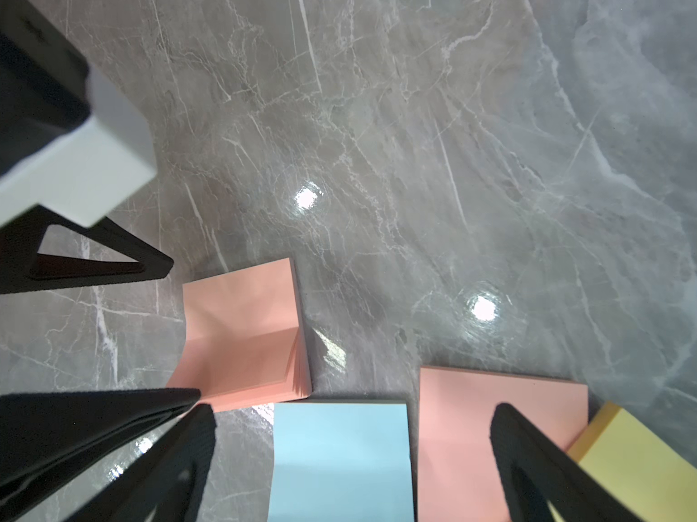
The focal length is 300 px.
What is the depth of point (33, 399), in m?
0.093
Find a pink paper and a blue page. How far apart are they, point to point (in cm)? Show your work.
Pink paper: at (243, 361), depth ~ 17.0 cm
Blue page: at (342, 449), depth ~ 16.5 cm
Difference across the image ~ 7.0 cm
Depth difference = 17.0 - 16.5 = 0.5 cm
Total distance = sqrt(difference across the image**2 + depth difference**2) = sqrt(7.0**2 + 0.5**2) = 7.0 cm
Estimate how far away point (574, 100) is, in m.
0.171
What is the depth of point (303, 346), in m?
0.179
